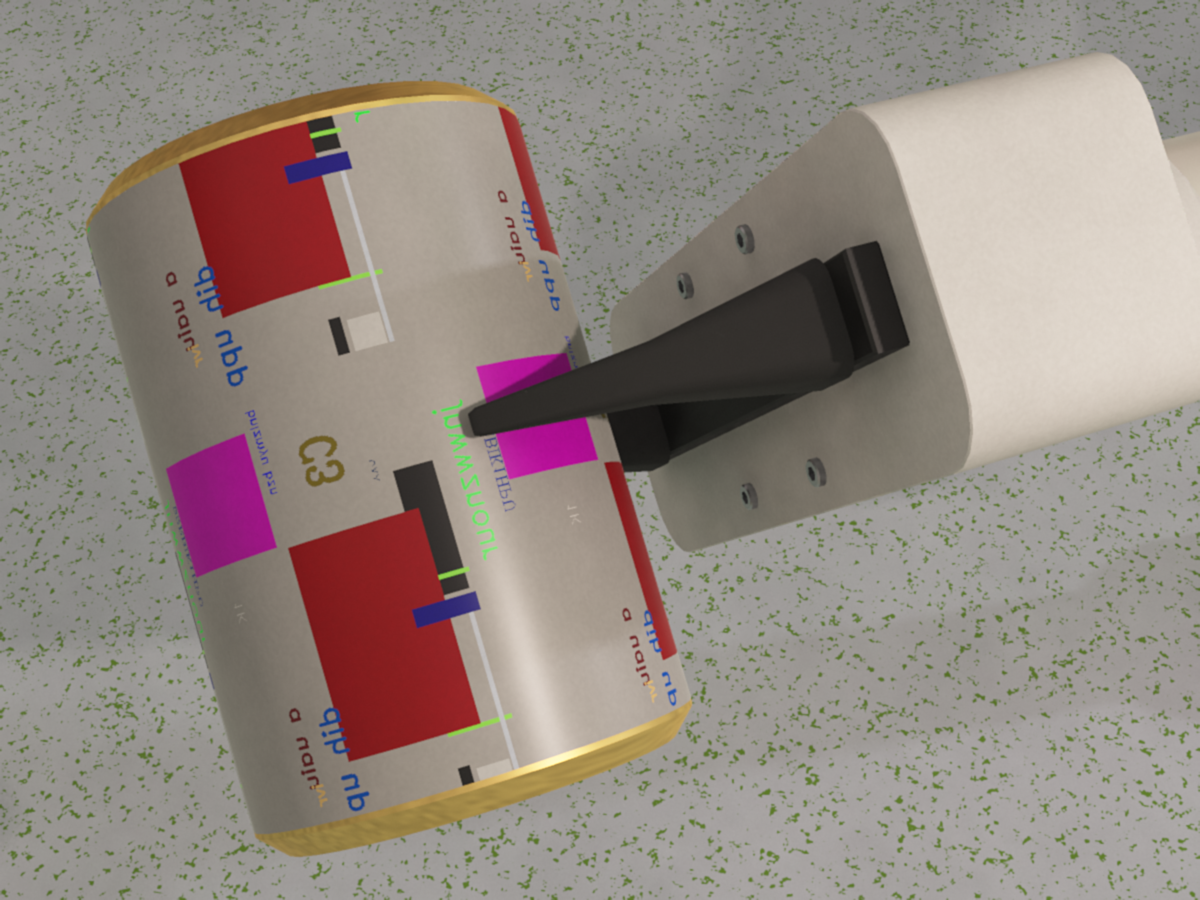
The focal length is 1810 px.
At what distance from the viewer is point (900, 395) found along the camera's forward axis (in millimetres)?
266

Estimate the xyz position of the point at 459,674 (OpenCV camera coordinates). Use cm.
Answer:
(-2.0, 3.2, 26.2)

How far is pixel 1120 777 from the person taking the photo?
0.566 metres

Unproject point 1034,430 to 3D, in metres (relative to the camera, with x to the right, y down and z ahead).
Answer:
(0.061, -0.003, 0.254)

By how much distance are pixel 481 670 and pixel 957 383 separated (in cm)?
7.9

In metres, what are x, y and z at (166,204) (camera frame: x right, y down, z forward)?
(-0.065, -0.037, 0.272)

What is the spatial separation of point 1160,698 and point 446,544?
15.20 inches

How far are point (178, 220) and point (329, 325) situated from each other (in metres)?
0.029

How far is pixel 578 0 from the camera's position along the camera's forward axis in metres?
0.880

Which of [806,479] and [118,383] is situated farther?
[118,383]

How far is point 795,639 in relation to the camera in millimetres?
610

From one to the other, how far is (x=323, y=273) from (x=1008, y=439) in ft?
0.333

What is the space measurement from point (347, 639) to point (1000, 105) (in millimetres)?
121

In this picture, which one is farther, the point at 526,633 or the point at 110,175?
the point at 110,175

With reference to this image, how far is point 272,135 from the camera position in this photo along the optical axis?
0.878ft

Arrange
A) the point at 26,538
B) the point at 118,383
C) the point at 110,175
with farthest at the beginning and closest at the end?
the point at 110,175 → the point at 118,383 → the point at 26,538

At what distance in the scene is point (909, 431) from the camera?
267mm

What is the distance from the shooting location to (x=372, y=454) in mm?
264

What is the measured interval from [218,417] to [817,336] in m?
0.089

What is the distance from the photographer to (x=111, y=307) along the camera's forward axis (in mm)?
288

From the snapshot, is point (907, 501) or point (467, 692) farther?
point (907, 501)

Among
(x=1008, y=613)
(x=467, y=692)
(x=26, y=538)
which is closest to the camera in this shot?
(x=467, y=692)

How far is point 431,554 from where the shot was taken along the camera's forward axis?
0.865 ft
